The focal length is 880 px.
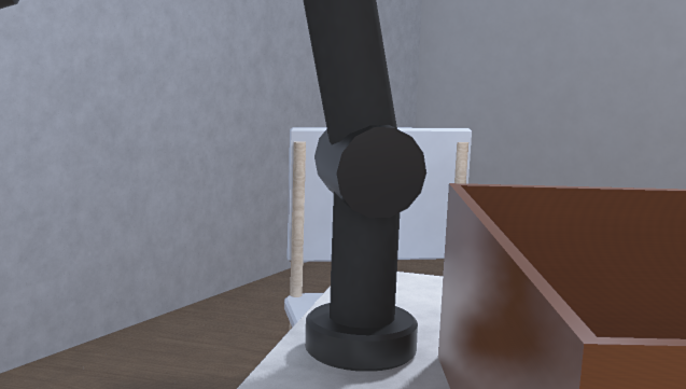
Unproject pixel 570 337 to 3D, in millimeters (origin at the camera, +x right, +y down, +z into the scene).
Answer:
(114, 72, 446)

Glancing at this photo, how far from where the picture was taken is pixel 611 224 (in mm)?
821

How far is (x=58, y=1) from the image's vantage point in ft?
8.711

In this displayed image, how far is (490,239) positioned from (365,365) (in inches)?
8.89

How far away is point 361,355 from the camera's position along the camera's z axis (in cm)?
80.2

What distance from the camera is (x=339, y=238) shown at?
81.4 centimetres

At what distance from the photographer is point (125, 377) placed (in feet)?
8.734

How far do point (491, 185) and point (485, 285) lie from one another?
0.181 metres

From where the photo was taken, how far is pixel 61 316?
111.35 inches

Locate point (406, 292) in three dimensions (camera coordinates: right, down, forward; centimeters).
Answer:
(7.5, 11.6, 104.5)

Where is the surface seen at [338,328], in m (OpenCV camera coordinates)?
(-0.004, 0.124, 0.818)

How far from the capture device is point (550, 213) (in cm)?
81.7

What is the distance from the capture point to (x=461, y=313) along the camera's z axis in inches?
29.01

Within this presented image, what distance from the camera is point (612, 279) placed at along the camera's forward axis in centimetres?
83.2
